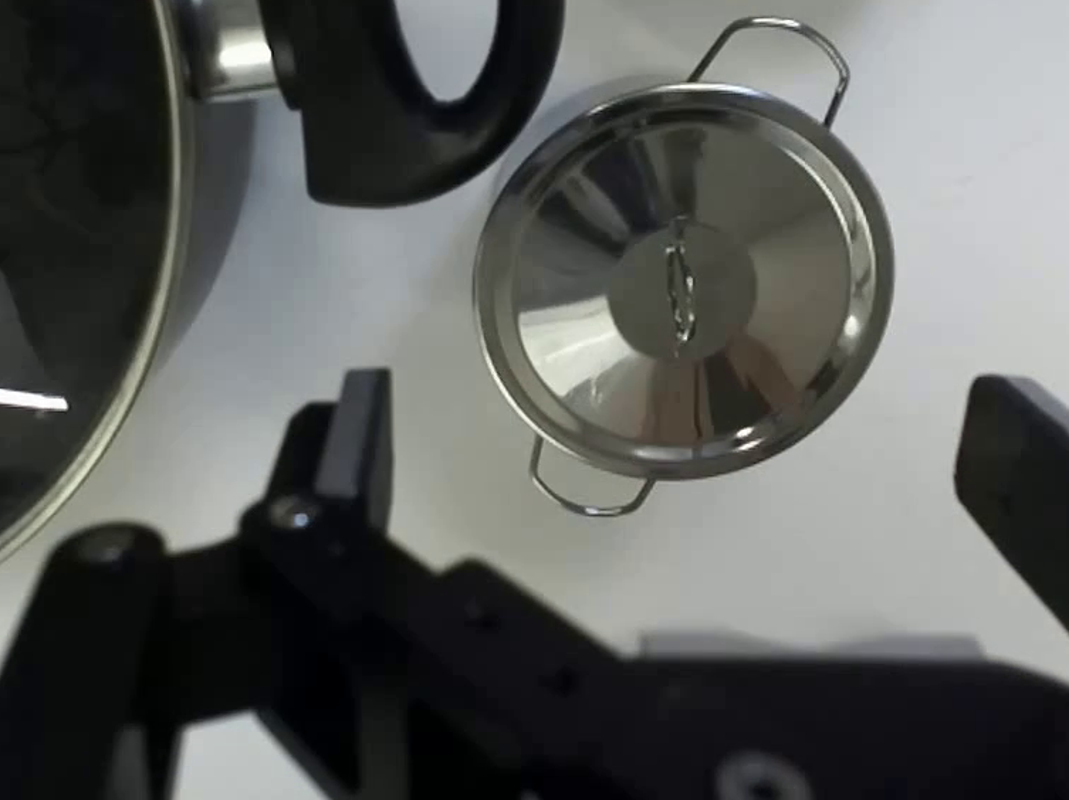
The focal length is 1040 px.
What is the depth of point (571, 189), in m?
0.248
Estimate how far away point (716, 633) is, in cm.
35.5
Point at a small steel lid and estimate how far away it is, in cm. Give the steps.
Location: (686, 237)
Edge pixels: (503, 389), (863, 173)
Size in the image = sqrt((863 - 503)^2 + (389 - 173)^2) = 420 px
Physical size ≈ 9.9 cm
Distance from the camera = focal length * physical size / size in the image = 1040 * 9.9 / 420 = 24.5 cm
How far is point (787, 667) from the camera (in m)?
0.097
